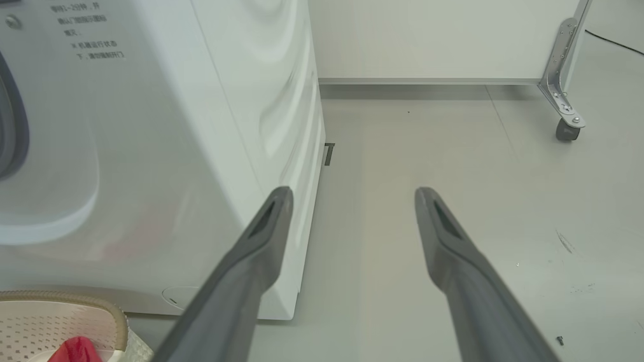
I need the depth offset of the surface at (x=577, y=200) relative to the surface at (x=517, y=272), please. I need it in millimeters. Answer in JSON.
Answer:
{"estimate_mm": 88}
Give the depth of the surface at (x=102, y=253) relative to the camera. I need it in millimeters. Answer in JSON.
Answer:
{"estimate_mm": 351}
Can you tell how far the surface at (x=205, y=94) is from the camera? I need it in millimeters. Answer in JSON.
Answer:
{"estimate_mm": 221}
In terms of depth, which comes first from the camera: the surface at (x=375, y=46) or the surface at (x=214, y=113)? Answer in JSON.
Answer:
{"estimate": "surface at (x=214, y=113)"}
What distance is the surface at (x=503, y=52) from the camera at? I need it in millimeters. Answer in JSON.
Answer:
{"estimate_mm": 746}
